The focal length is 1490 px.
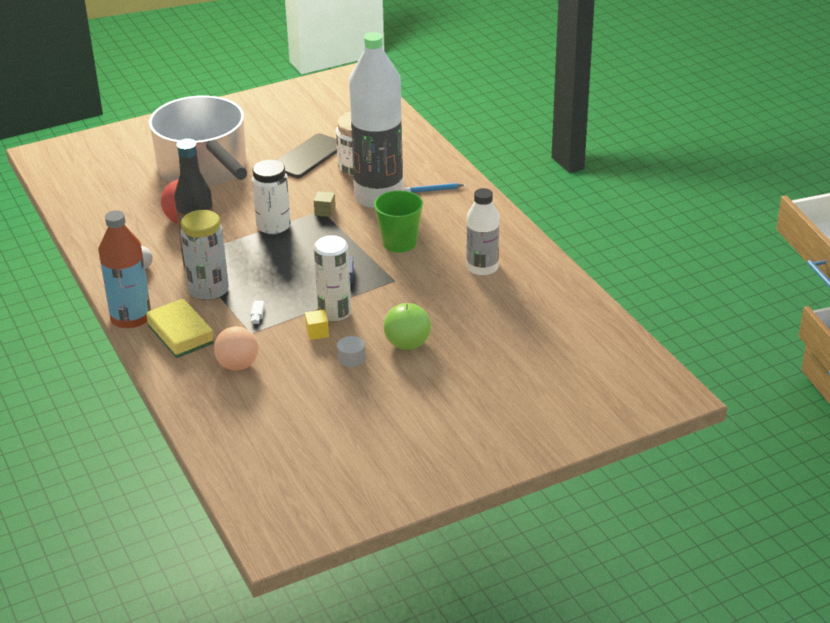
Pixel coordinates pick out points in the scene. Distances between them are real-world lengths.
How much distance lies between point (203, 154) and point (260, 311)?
0.423 meters

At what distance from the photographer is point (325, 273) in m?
2.312

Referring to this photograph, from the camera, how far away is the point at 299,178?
2.721 meters

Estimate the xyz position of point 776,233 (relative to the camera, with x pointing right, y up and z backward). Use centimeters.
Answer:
(95.2, 20.6, -393.3)

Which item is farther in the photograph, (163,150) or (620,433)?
(163,150)

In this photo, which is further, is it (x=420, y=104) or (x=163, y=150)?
(x=420, y=104)

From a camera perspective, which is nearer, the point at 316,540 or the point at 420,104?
the point at 316,540

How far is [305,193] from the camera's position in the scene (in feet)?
8.795

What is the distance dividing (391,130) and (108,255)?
0.552 metres

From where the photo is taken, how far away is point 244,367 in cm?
225.5

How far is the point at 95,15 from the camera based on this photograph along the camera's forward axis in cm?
503.6

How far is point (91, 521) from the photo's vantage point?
3.114 m

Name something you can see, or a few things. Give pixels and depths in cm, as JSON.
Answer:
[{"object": "cube", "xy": [324, 204], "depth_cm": 260.2}, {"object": "can", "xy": [332, 277], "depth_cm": 231.5}]

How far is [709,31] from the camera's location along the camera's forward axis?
4887 millimetres

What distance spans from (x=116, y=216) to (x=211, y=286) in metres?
0.208

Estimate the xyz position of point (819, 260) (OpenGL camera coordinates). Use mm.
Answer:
(819, 102, -3018)

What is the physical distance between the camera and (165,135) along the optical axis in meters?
2.781

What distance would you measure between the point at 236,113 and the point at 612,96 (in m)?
2.035
